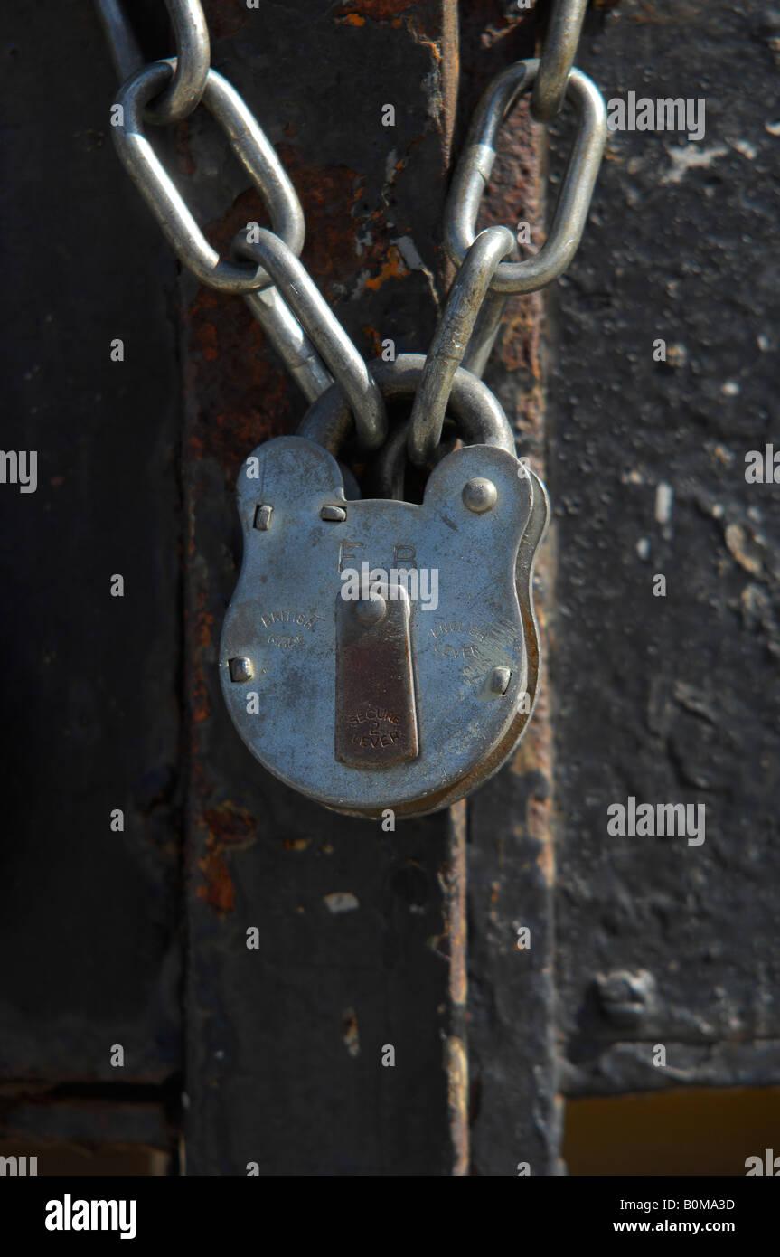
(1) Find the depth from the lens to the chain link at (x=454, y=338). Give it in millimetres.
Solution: 300
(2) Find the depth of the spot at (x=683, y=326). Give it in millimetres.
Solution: 377
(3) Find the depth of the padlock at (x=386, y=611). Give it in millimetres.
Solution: 306
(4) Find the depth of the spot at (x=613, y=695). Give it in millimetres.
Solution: 377
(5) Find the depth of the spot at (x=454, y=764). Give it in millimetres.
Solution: 305
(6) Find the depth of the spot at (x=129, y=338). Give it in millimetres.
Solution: 369
